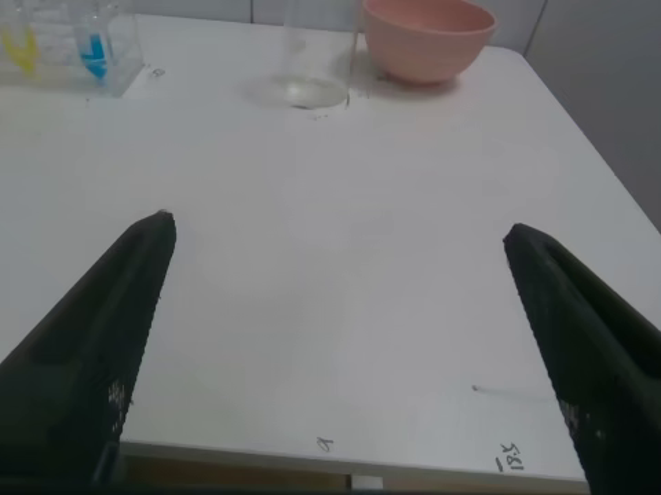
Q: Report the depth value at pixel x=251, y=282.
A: ~11.2 inches
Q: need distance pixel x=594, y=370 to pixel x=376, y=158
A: ~13.2 inches
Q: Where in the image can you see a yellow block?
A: not visible
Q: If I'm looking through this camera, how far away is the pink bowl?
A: ~18.0 inches
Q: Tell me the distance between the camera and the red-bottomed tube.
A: red-bottomed tube not visible
